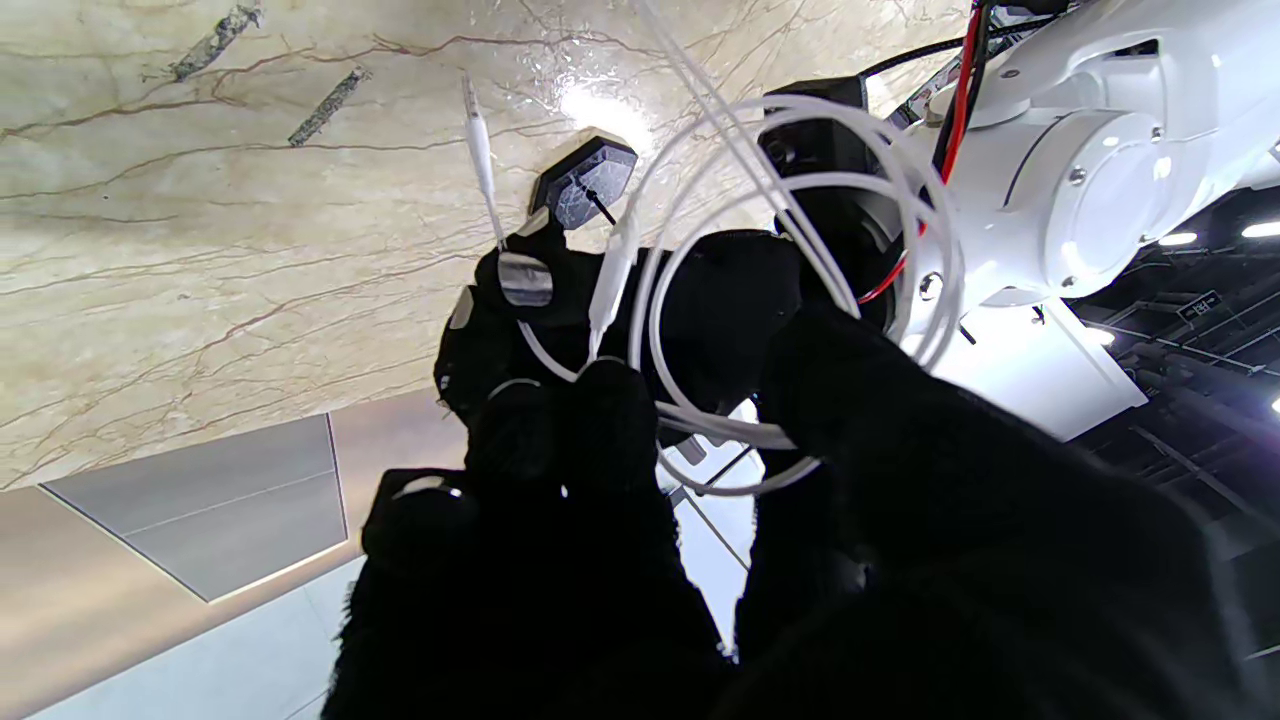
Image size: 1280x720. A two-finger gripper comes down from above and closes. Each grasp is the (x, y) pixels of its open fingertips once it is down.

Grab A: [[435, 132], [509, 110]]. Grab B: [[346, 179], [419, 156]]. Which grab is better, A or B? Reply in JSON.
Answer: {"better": "A", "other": "misses"}

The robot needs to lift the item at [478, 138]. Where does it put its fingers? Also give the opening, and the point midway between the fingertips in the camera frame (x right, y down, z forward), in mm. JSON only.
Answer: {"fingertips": [[462, 180], [469, 82]], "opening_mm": 71, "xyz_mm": [-98, -126, 306]}

